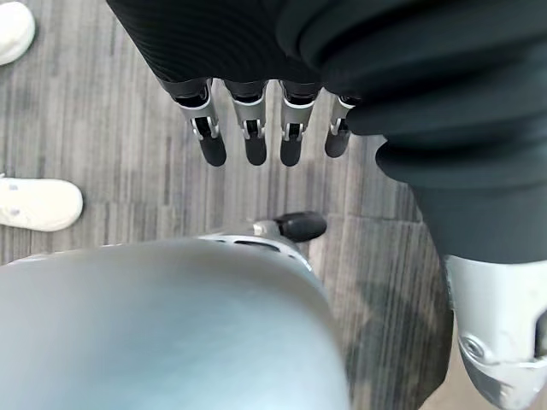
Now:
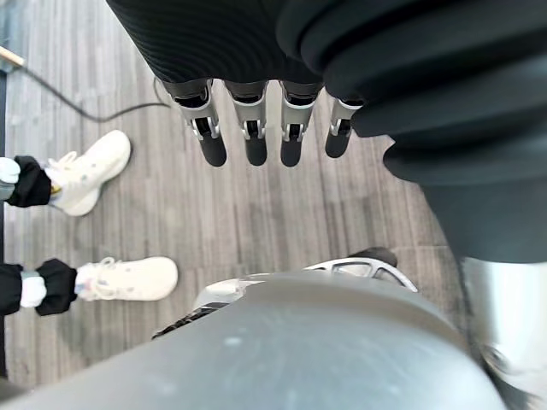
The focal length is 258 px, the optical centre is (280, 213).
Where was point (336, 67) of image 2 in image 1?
on the gripper
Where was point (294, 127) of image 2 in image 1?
on the gripper
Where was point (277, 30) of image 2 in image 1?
on the gripper
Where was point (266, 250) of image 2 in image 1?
[199, 195]
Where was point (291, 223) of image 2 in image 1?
[231, 171]
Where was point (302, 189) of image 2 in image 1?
hidden
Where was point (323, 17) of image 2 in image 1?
on the gripper
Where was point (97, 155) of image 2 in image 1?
out of view
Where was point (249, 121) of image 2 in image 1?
on the gripper
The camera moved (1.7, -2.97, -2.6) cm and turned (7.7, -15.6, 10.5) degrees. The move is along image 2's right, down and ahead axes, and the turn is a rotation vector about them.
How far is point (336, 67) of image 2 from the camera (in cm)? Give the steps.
Same point in image 1: it moves with the camera, so can't triangulate
Depth by eye ≈ 6.0 cm
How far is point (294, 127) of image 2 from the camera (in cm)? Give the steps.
Same point in image 1: it moves with the camera, so can't triangulate
Depth by eye ≈ 15.3 cm
